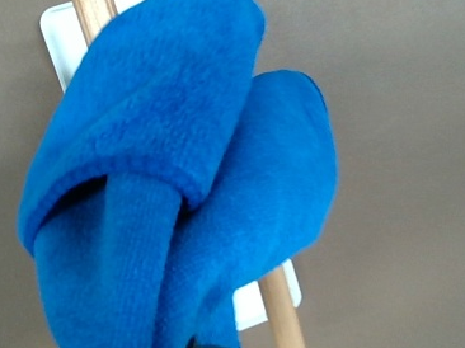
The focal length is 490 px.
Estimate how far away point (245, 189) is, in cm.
13.9
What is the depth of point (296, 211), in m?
0.148
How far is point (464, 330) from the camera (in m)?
0.376
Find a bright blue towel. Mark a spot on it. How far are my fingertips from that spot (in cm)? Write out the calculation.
Where the fingertips would meet: pixel (171, 324), depth ~ 16.4 cm
Bright blue towel: pixel (182, 174), depth ~ 12.2 cm
Forward = object depth - fingertip depth = 12.2 - 16.4 = -4.2 cm
Right of the fingertips ~ 0.5 cm
Down from the fingertips ~ -5.3 cm
Straight-line distance = sqrt(forward**2 + right**2 + down**2) = sqrt((-4.2)**2 + 0.5**2 + (-5.3)**2) = 6.8 cm
